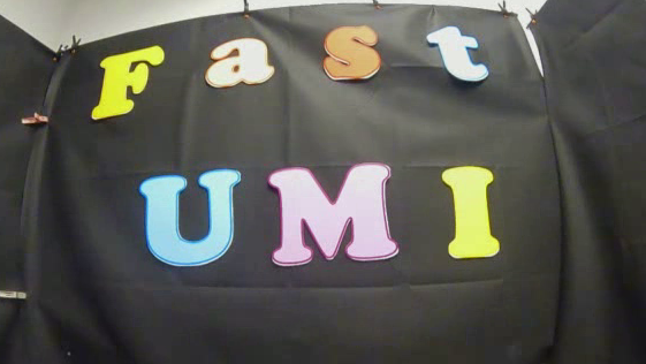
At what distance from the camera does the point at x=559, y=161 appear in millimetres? 1151 mm
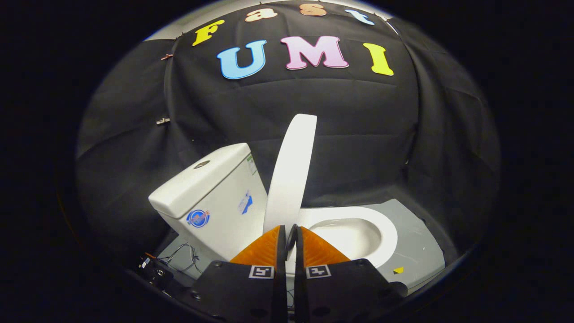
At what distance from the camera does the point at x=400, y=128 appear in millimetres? 714 mm
